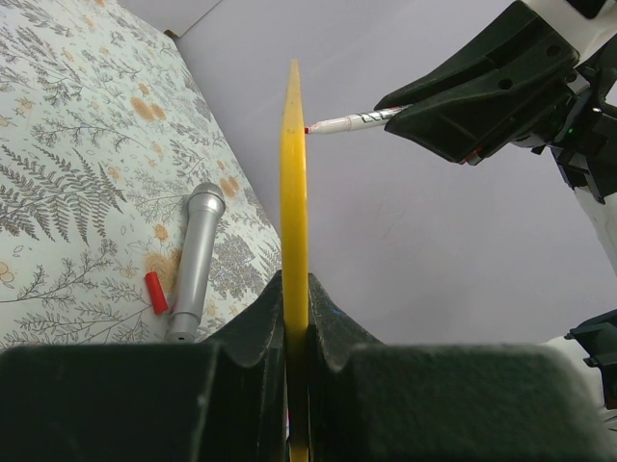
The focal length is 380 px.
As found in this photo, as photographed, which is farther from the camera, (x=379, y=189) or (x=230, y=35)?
(x=230, y=35)

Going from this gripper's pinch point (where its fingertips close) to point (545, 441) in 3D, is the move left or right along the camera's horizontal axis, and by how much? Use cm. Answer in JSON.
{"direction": "right", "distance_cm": 2.0}

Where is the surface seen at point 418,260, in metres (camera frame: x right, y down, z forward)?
(0.226, 0.050, 0.726)

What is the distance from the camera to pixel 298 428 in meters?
0.111

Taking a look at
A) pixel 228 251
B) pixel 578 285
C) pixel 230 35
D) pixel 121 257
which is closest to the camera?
pixel 121 257

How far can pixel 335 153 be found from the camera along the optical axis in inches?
29.69

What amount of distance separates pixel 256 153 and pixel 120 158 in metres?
0.392

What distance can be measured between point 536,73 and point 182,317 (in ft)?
1.112

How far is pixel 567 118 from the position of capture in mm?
325

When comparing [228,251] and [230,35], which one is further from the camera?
[230,35]

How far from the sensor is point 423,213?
2.353ft

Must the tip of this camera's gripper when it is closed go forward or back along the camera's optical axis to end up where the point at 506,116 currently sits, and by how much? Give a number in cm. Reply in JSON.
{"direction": "forward", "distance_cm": 11.3}

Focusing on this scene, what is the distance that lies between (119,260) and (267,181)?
47.5cm

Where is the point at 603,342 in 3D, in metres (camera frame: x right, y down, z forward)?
(0.334, 0.119, 0.412)

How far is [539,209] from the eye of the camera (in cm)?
66.1

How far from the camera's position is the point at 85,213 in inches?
13.53

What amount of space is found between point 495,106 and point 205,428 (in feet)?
0.948

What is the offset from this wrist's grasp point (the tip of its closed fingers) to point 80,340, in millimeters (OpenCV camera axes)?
(-163, 61, 129)

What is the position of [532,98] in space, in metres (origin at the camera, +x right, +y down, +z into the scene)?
(0.160, -0.094, 0.258)

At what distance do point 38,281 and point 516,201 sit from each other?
2.317 feet

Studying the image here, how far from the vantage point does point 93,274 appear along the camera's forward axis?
319 mm

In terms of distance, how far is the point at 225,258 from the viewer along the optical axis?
20.74 inches

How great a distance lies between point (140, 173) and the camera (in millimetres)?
449

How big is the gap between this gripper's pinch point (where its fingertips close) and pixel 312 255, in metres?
0.632

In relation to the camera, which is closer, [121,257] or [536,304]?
[121,257]

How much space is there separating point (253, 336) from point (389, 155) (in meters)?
0.691

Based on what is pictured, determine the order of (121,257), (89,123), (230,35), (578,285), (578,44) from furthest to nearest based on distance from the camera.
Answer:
(230,35), (578,285), (89,123), (121,257), (578,44)
